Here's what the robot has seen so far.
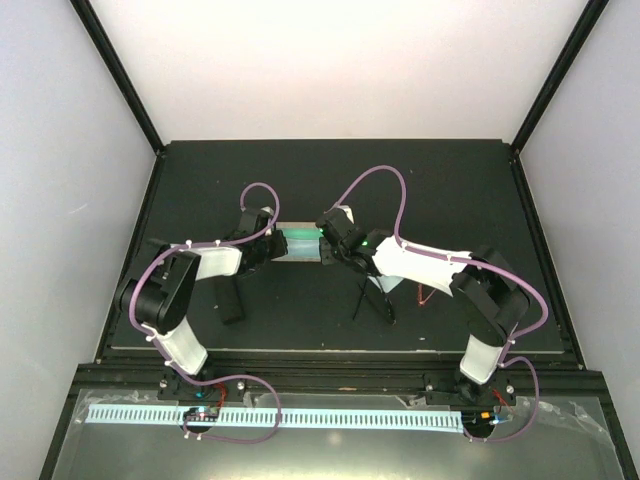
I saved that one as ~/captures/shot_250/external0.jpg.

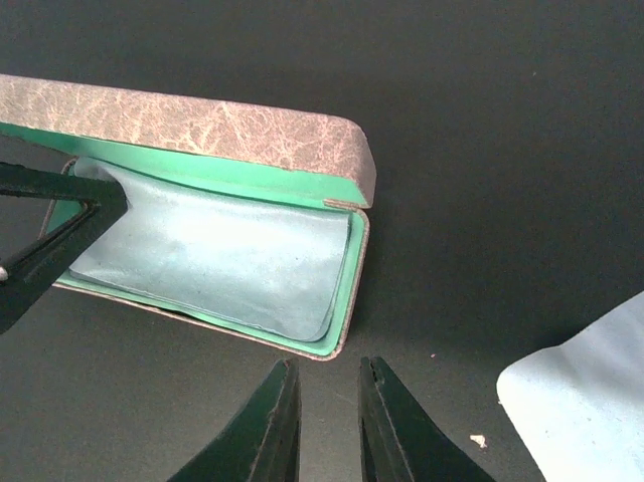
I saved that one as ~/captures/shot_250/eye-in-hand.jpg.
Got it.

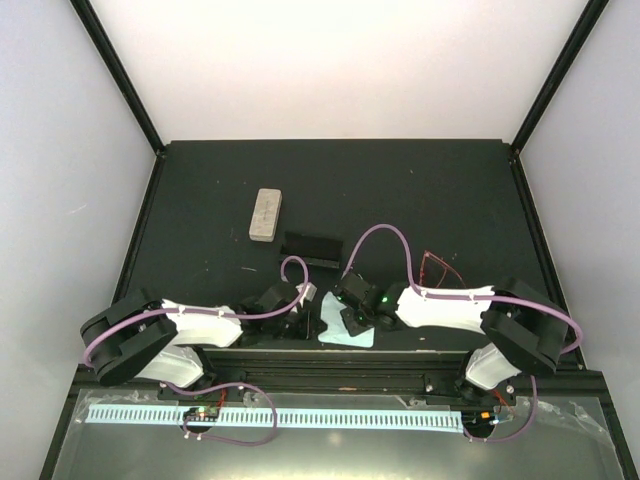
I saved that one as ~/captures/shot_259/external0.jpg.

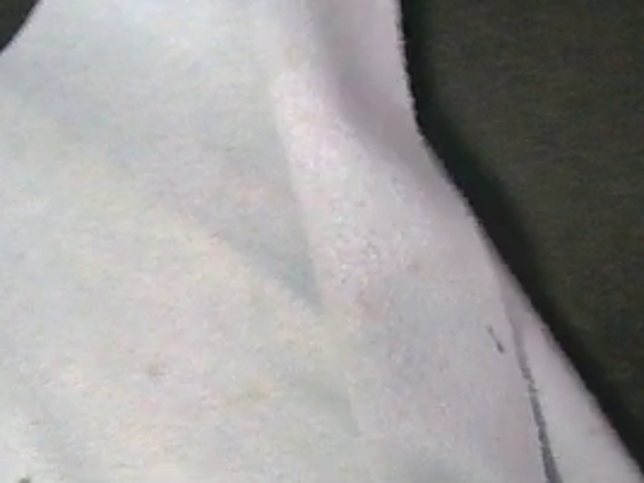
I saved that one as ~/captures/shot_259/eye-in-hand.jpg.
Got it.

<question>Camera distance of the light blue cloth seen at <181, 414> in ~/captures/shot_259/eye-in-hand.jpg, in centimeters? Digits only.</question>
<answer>10.3</answer>
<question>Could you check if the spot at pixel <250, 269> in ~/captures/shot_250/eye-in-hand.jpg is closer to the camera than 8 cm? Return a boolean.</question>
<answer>False</answer>
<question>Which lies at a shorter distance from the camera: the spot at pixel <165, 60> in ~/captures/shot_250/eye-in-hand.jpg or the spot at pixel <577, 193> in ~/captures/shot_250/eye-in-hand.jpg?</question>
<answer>spot at pixel <577, 193> in ~/captures/shot_250/eye-in-hand.jpg</answer>
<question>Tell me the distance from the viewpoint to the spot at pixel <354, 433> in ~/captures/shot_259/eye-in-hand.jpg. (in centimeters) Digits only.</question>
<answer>9.7</answer>
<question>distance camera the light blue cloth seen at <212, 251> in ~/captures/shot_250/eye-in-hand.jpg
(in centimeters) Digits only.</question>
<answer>19.5</answer>
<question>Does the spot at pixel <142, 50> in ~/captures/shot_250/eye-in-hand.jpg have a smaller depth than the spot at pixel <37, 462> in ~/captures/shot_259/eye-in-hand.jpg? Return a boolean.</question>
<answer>False</answer>
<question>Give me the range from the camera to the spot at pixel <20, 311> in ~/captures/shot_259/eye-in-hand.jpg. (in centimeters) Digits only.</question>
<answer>10.8</answer>
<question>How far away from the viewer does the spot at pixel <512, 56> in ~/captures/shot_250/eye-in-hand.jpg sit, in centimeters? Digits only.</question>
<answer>18.7</answer>
